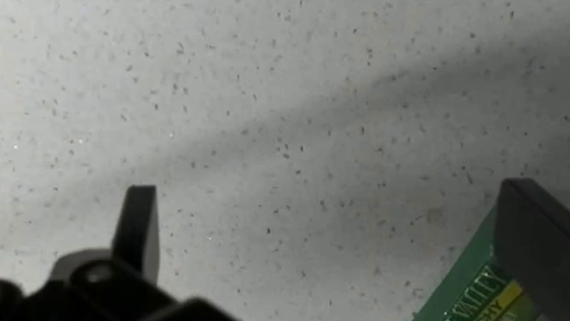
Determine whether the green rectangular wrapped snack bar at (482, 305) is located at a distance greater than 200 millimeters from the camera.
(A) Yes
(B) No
A
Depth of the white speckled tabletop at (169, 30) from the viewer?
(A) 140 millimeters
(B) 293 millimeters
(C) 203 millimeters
B
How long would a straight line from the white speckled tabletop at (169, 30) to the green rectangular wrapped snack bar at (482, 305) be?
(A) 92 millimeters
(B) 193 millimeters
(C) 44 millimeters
B
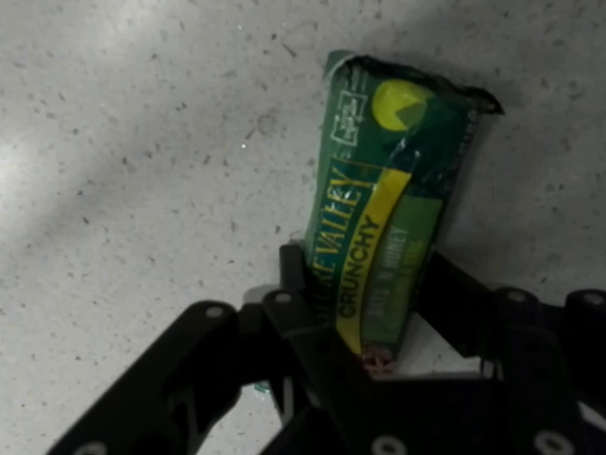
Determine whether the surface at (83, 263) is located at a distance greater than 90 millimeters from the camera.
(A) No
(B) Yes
B
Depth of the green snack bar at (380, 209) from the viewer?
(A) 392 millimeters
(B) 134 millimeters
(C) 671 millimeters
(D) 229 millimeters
B
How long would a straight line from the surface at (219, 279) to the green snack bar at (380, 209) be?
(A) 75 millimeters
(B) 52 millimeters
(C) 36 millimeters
A
